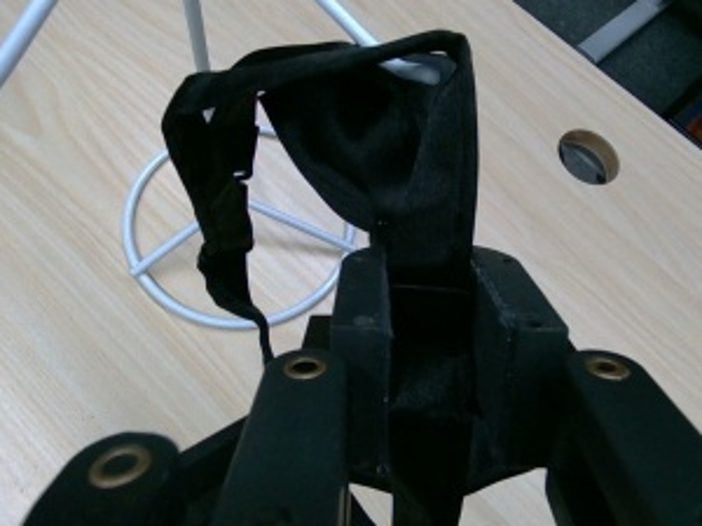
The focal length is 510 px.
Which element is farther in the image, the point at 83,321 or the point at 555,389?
the point at 83,321

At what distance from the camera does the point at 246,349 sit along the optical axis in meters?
0.288

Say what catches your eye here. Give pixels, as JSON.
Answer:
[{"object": "strap", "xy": [401, 127]}]

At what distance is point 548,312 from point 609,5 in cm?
172.6

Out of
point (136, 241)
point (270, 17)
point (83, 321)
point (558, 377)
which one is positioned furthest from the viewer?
point (270, 17)

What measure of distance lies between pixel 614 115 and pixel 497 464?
1.298ft

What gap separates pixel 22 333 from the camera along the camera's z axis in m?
0.278

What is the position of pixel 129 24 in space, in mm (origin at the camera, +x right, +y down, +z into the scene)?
(-157, -170, 367)

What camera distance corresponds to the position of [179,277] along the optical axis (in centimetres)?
30.0

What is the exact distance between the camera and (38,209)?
0.306 metres

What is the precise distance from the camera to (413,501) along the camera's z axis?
0.305ft

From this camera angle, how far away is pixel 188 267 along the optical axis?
0.303 metres

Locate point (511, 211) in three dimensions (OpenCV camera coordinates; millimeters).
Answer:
(111, -36, 345)

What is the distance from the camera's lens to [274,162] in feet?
1.110

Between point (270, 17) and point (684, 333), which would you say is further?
point (270, 17)

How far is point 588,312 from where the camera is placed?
0.322m

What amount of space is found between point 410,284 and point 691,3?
1921mm

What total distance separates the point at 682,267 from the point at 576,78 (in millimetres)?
173
